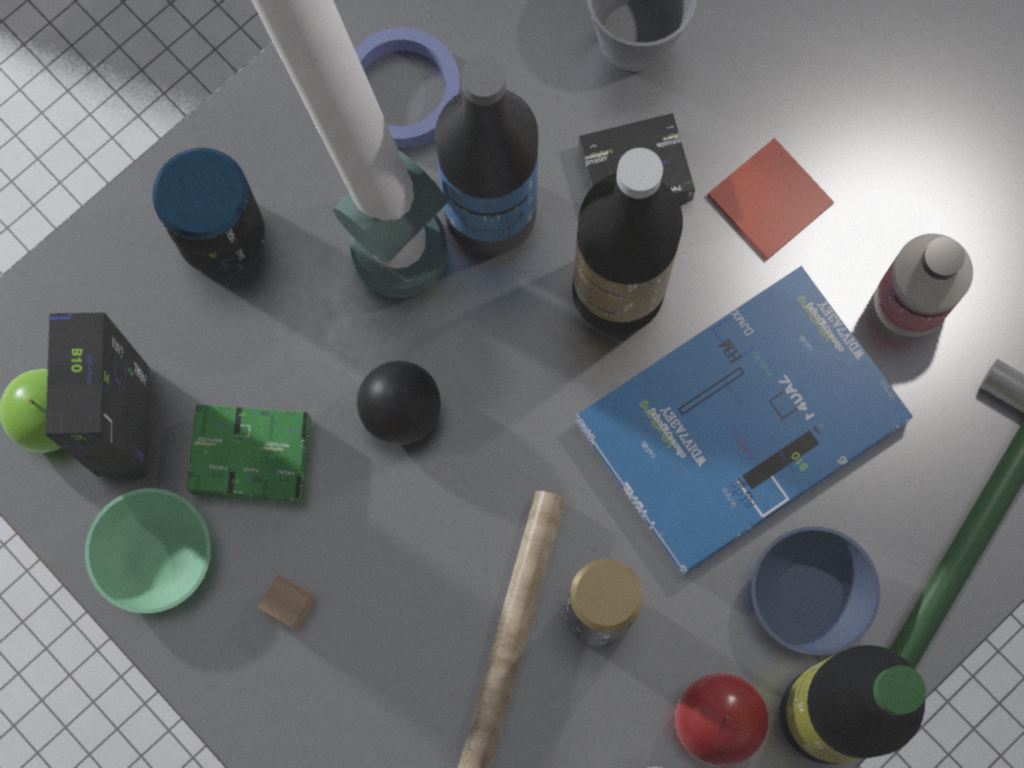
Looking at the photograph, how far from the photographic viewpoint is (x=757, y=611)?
1.50 m

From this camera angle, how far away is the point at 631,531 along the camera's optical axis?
1550mm

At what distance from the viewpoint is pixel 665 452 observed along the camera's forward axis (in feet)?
5.04

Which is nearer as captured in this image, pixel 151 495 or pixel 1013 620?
pixel 151 495

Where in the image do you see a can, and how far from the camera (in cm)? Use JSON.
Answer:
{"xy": [604, 602], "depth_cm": 140.3}

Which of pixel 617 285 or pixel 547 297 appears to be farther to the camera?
pixel 547 297

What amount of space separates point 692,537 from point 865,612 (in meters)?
0.14

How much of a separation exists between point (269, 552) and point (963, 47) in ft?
2.34

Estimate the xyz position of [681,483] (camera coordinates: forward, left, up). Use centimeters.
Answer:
(153.2, -13.3, -7.8)

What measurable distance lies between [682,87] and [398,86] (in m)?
0.24

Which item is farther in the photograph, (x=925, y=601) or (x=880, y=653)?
(x=925, y=601)

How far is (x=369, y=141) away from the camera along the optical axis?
1340mm

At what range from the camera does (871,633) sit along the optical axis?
5.024 feet

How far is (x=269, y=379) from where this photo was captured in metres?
1.58

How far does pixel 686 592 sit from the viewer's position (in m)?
1.54

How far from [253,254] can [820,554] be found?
51.6 centimetres

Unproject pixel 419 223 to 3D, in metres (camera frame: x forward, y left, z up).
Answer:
(1.466, 0.070, 0.121)

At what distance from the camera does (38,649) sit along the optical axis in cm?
227.1
